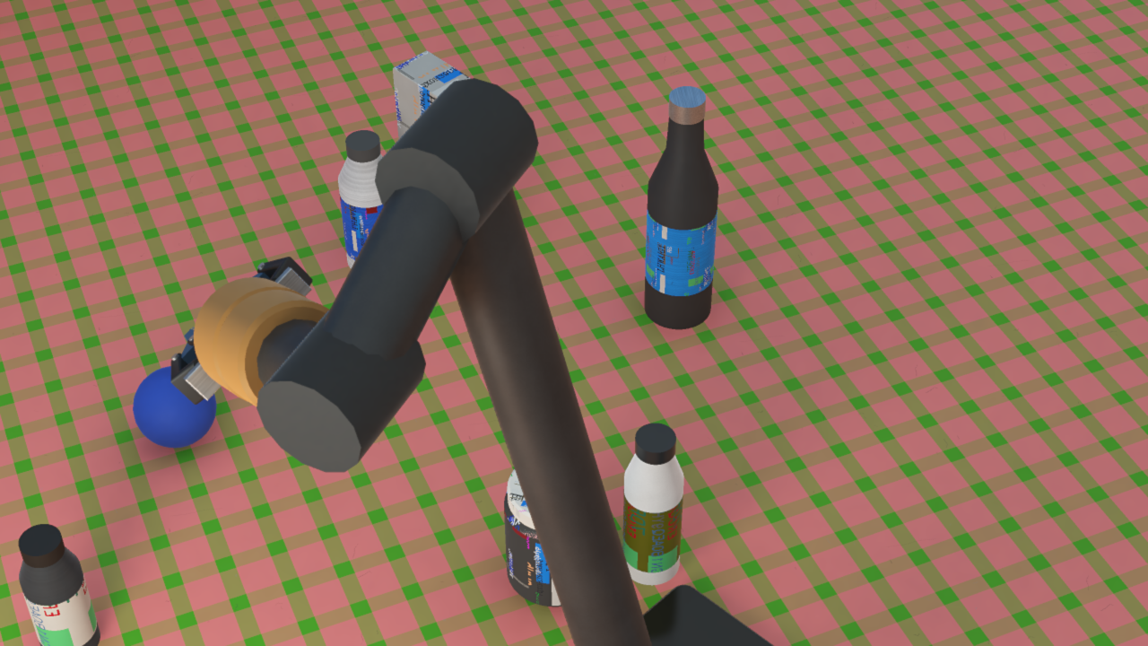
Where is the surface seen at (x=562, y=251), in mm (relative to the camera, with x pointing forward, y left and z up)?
(1703, 10, 66)

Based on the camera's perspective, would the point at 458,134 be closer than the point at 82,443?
Yes

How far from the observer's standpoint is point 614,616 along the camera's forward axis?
1.103m

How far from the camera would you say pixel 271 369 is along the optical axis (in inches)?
37.45

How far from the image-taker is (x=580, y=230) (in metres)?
1.726

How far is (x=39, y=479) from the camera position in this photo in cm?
149.7

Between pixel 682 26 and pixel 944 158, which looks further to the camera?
pixel 682 26

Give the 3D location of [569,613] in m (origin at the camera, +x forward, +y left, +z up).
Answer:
(1.109, 0.003, -0.175)

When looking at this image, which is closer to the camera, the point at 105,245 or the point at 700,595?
the point at 700,595

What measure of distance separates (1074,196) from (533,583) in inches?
28.06

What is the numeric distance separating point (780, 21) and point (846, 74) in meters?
0.114

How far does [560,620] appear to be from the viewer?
4.560 feet

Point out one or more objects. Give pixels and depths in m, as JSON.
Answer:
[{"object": "bottle", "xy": [56, 589], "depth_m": 1.308}]

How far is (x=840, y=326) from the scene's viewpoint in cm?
162.8

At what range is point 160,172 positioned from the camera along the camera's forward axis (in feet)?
5.877

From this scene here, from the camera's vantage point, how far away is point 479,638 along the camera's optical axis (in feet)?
4.521

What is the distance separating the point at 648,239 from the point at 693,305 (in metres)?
0.076

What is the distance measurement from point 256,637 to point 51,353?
377 mm
